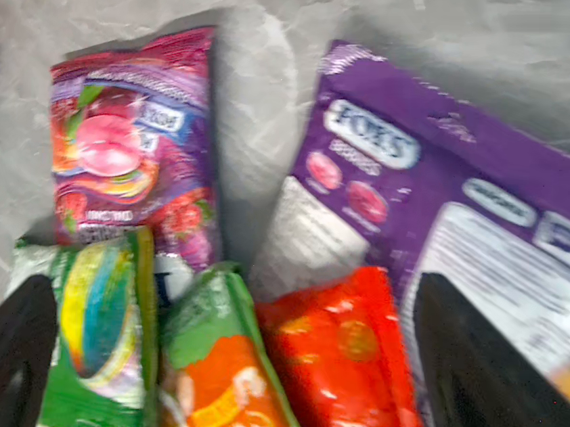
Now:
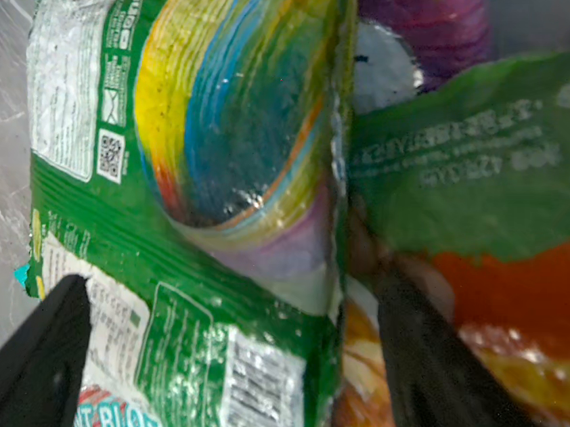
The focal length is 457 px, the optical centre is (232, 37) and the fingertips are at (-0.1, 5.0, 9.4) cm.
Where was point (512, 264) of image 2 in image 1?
[202, 362]
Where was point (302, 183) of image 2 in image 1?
[129, 342]
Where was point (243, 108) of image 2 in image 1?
[105, 311]
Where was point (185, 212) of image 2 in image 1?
[84, 371]
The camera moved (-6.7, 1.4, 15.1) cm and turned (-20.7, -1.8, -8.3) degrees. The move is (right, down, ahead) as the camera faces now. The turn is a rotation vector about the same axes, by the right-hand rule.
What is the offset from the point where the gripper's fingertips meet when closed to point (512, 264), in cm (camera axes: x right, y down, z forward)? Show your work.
Same point in image 1: (202, 362)
Lens distortion: small
Corrected for the turn = (202, 362) rotated by (20.7, 1.8, 8.3) degrees = (192, 152)
Disparity in x = 192 - 512 = -320 px
Pixels from centre = 192 - 232 = -40 px
Depth = (focal length * move right - pixels from centre * move ahead) / disparity = (457 * (-6.7) - (-40) * 15.1) / (-320) = (-3061.9 - (-604)) / (-320) = -2457.9 / (-320) = 7.7 cm
Right of the camera: about 4.7 cm
Down from the camera: about 3.6 cm
From the fingertips = (right, down, depth) - fingertips = (4.7, 3.6, 7.7) - (-0.1, 5.0, 9.4) = (4.8, -1.4, -1.7) cm
Would the fingertips close on that exact spot? no
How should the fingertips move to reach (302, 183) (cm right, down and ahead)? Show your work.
Same point in image 1: (129, 342)
Lens distortion: small
Corrected for the turn = (129, 342) rotated by (20.7, 1.8, 8.3) degrees = (132, 128)
Disparity in x = 132 - 302 = -170 px
Pixels from centre = 132 - 232 = -100 px
Depth = (focal length * move right - pixels from centre * move ahead) / disparity = (457 * (-6.7) - (-100) * 15.1) / (-170) = (-3061.9 - (-1510)) / (-170) = -1551.9 / (-170) = 9.1 cm
Right of the camera: about 1.4 cm
Down from the camera: about 2.7 cm
From the fingertips = (right, down, depth) - fingertips = (1.4, 2.7, 9.1) - (-0.1, 5.0, 9.4) = (1.5, -2.3, -0.3) cm
Would the fingertips close on that exact spot? no
